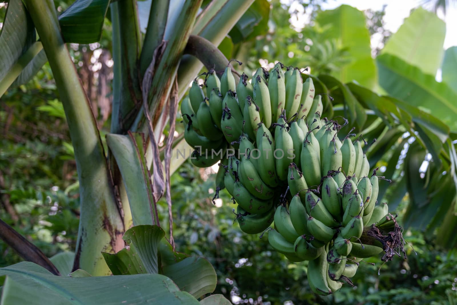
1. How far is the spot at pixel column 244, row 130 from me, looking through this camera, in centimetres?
108.6 cm.
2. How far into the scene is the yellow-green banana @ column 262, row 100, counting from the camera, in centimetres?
107.5 cm.
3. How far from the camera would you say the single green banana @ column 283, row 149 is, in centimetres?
100.3 cm.
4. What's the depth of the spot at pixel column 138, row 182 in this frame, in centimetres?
117.4 cm.
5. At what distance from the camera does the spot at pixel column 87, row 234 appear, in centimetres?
121.2 cm.
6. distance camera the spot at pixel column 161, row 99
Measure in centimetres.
131.0 cm.
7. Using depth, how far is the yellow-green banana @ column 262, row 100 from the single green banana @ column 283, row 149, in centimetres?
13.2 cm.
